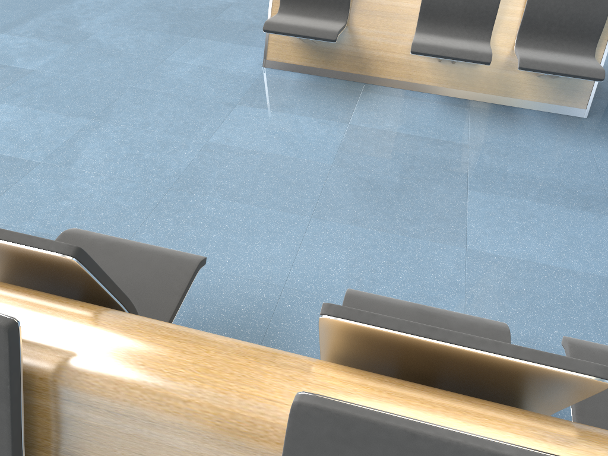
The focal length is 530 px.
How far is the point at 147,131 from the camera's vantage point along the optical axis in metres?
3.09

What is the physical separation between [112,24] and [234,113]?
1864 mm

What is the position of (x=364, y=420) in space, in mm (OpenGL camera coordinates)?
(88, -277, -760)

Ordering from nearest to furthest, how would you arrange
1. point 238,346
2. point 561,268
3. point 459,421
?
point 459,421 < point 238,346 < point 561,268

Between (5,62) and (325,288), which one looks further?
(5,62)

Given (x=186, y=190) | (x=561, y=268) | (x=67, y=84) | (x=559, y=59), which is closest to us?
(x=561, y=268)

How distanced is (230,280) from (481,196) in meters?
1.42

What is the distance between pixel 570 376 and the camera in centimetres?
86

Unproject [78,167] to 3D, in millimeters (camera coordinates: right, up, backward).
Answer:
(-1185, 320, -2769)

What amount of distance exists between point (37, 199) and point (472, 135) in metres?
2.49

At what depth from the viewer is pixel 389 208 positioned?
8.66ft

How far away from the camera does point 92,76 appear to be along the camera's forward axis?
3607 millimetres

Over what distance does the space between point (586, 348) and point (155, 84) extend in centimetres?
306

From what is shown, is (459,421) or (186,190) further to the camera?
(186,190)

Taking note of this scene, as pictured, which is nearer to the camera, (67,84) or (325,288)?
(325,288)

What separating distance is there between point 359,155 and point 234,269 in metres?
1.15

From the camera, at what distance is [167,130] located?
10.2 ft

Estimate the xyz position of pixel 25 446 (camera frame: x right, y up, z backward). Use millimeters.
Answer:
(-537, -422, -1017)

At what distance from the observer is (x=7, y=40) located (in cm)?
402

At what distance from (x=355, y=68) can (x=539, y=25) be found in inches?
47.9

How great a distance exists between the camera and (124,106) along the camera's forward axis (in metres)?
3.31

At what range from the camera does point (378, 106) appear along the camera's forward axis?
3.50 metres

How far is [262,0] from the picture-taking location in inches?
201
